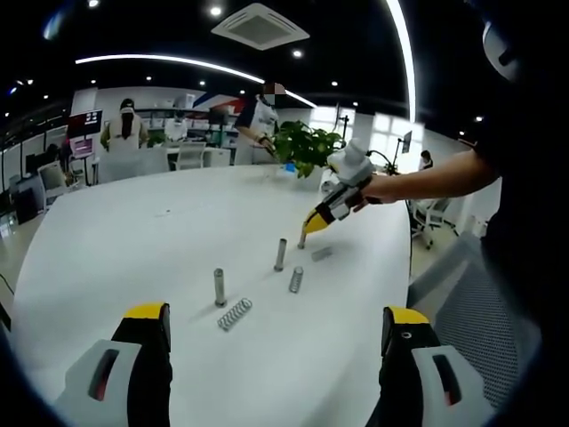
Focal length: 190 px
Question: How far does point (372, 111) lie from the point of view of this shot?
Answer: Point (372, 111) lies at roughly 424.3 cm from the camera.

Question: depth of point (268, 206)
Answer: Measured from the camera, point (268, 206) is 60.3 cm away.

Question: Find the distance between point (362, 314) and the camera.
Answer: The distance from the camera to point (362, 314) is 23.4 cm.

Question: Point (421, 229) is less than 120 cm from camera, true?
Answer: no

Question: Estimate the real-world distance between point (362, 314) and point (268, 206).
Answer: The segment joining point (362, 314) and point (268, 206) has a length of 44.1 cm.

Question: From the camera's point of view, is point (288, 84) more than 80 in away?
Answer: yes

